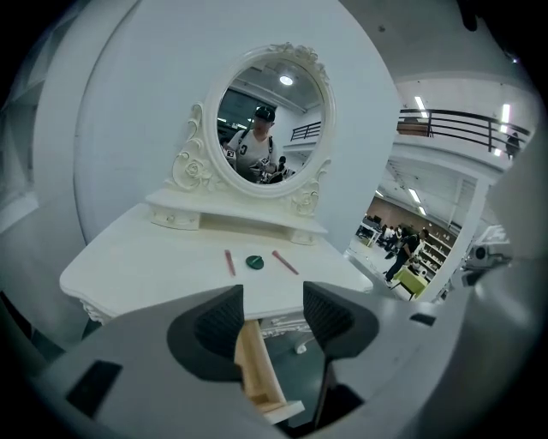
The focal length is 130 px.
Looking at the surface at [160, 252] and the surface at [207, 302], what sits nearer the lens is the surface at [207, 302].
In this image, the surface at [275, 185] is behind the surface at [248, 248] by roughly 126 mm.
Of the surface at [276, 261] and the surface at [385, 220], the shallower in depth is the surface at [276, 261].
